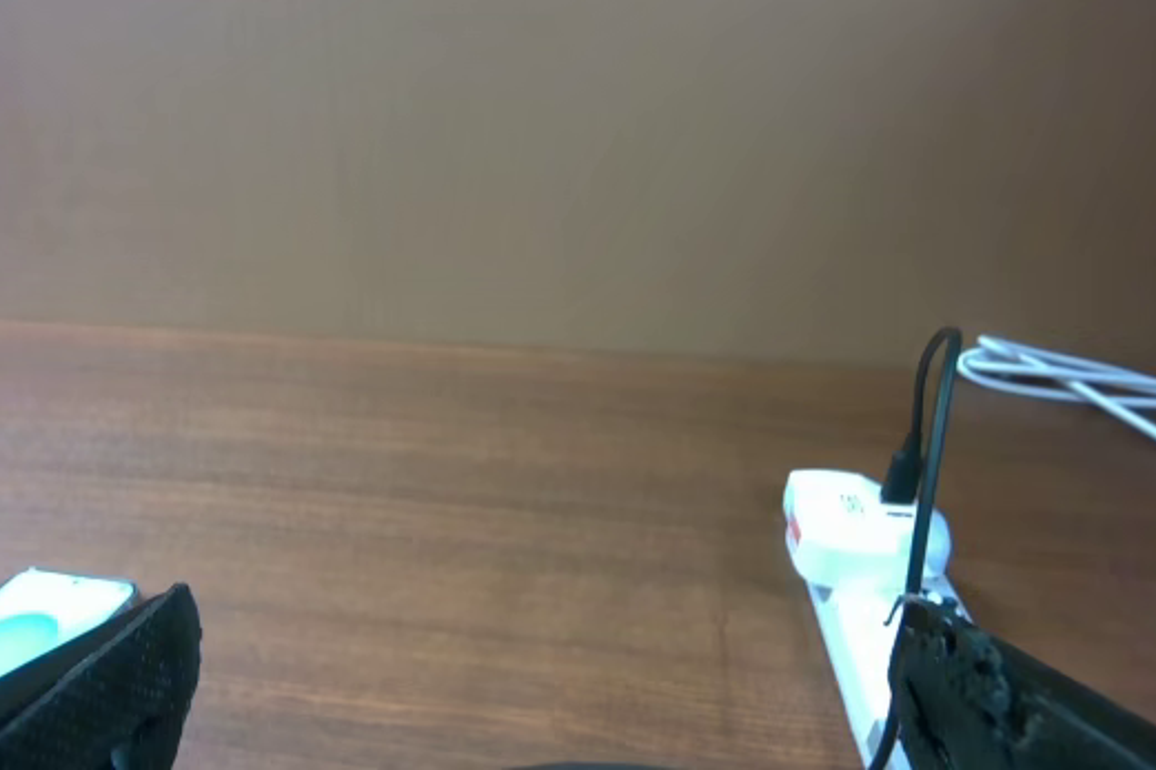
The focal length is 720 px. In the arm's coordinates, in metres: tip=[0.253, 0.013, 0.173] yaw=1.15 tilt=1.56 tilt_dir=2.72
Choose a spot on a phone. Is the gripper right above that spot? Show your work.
Phone: pixel (45, 606)
Spot straight below the gripper: below the picture
Gap right in the picture ≈ -0.231 m
Gap up in the picture ≈ 0.181 m
Picture right, in the arm's axes = (cos(yaw), sin(yaw)) = (cos(1.15), sin(1.15)) = (0.408, 0.913)
Picture up, in the arm's axes = (-sin(yaw), cos(yaw)) = (-0.913, 0.408)
Move = gap right × picture right + gap up × picture up = -0.231 × (0.408, 0.913) + 0.181 × (-0.913, 0.408) = (-0.260, -0.137) m
Target = tip + move = (0.253, 0.013) + (-0.260, -0.137) = (-0.007, -0.124) m
Length of the move = √((-0.260)² + (-0.137)²) = 0.294 m
Lined up (within 0.02 m)? 0.294 ≥ 0.02, so no
